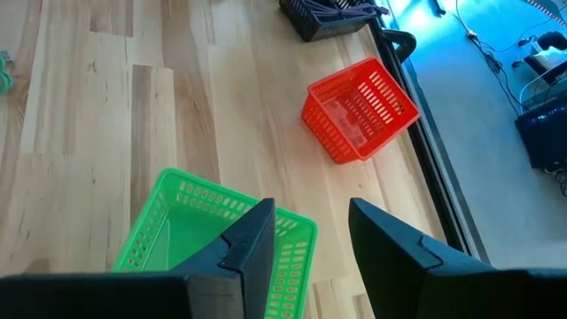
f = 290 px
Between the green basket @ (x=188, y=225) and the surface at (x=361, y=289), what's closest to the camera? green basket @ (x=188, y=225)
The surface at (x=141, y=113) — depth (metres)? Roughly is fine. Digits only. 0.31
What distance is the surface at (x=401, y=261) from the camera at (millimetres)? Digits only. 67
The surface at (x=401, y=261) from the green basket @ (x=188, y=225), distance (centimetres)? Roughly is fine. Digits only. 25
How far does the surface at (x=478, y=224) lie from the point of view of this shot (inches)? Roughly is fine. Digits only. 72
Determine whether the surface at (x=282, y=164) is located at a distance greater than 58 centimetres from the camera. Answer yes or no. no
